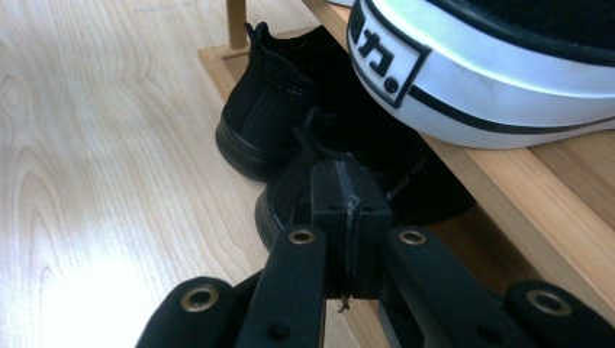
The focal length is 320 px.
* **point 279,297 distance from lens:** 56 mm
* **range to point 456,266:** 63 mm
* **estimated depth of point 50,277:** 225 mm
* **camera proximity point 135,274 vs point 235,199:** point 135,274
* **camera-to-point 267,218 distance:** 225 mm
